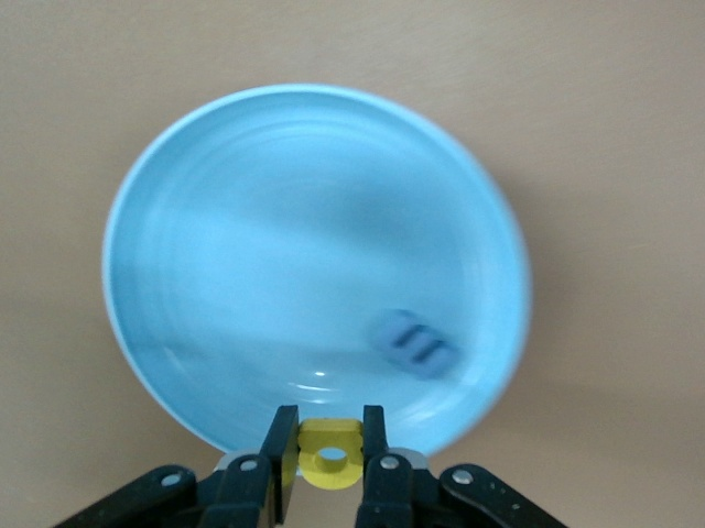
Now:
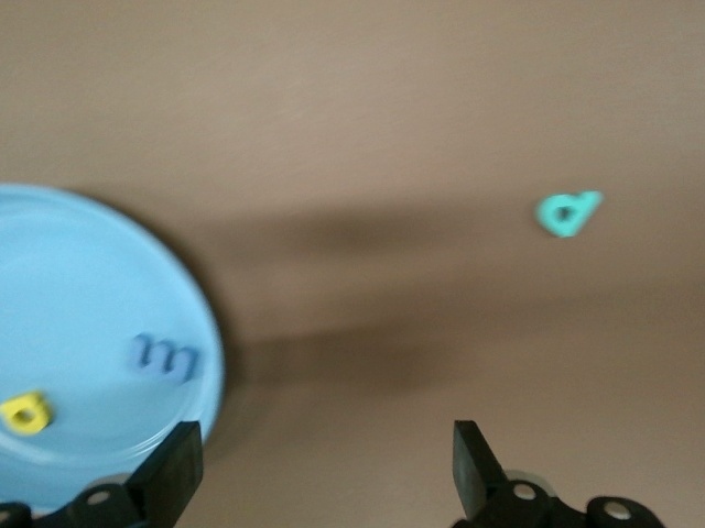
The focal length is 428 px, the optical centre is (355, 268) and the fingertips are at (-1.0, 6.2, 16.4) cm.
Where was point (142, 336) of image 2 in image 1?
[408, 313]
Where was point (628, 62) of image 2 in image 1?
out of view
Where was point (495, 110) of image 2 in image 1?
out of view
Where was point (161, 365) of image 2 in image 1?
[414, 354]
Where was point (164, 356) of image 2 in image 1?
[423, 346]
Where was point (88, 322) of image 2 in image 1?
[355, 276]
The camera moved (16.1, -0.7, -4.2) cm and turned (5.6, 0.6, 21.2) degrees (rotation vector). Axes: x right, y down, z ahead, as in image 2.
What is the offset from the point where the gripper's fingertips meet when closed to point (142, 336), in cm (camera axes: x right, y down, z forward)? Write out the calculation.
In image 1: (408, 313)
Lens distortion: small
Without the rotation = (408, 313) rotated by (-5.6, -0.6, -21.2) degrees = (425, 333)
Disparity in x = 425 - 142 = 283 px
Pixels from centre = 425 - 355 = 70 px
Depth = (focal length * move right - pixels from centre * move ahead) / disparity = (428 * 16.1 - 70 * (-4.2)) / 283 = (6890.8 - (-294)) / 283 = 7184.8 / 283 = 25.4 cm
Right of the camera: about -12.8 cm
Down from the camera: about 4.0 cm
From the fingertips = (right, down, depth) - fingertips = (-12.8, 4.0, 25.4) - (-1.0, 6.2, 16.4) = (-11.8, -2.2, 9.0) cm
Would the fingertips close on that exact spot? no
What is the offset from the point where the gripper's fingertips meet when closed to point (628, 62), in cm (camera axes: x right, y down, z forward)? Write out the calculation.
In image 1: out of view, so can't triangulate
Estimated depth: about 24.1 cm
Right of the camera: about 15.5 cm
Down from the camera: about -11.8 cm
From the fingertips = (right, down, depth) - fingertips = (15.5, -11.8, 24.1) - (-1.0, 6.2, 16.4) = (16.5, -18.0, 7.7) cm
Would the fingertips close on that exact spot? no
